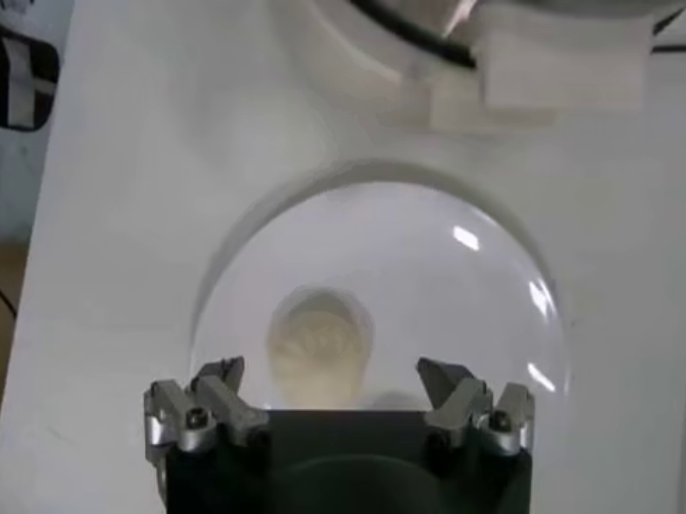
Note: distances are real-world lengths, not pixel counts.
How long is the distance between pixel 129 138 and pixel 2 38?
63.9 centimetres

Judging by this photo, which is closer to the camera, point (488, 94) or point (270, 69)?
point (488, 94)

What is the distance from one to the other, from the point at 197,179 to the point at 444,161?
0.690 ft

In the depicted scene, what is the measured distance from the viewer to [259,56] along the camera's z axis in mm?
378

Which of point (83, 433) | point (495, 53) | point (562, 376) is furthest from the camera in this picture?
point (562, 376)

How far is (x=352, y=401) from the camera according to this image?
37.8 centimetres

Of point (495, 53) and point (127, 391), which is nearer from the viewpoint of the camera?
point (495, 53)

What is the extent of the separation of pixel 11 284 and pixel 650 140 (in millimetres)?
1055

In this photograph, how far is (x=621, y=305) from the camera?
42.7 cm

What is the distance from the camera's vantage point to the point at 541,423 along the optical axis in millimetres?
395

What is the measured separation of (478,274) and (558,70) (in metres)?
0.20

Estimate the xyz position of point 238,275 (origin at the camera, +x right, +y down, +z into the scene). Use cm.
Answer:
(-8.1, 1.4, 34.5)

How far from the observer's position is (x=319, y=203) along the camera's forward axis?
35.4cm

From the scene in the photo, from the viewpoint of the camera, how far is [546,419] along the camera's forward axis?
1.293 feet

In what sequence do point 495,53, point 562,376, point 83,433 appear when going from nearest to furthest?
point 495,53 → point 83,433 → point 562,376

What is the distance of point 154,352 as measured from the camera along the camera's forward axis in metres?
0.35

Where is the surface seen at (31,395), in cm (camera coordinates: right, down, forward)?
(-24.4, 10.9, 33.8)

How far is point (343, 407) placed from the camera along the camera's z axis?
377 mm

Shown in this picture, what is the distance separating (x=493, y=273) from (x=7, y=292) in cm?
93.9

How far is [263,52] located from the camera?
1.244 ft

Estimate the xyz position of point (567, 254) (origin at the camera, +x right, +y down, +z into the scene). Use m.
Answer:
(0.199, -0.002, 0.420)

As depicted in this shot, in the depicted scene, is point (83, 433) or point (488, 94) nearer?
point (488, 94)

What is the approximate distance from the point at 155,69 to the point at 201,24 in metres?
0.05
